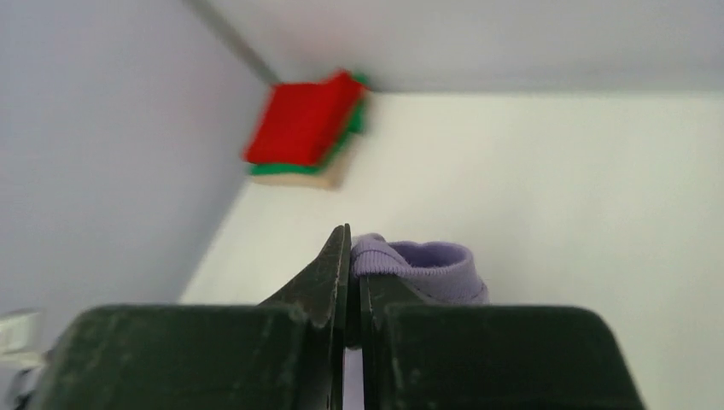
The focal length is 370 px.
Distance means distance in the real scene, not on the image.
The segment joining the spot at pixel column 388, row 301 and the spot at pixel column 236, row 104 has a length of 0.900 m.
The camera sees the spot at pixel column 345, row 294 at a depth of 0.092 m.
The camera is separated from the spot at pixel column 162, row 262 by 0.816 m.
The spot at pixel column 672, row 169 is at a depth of 0.446 m.
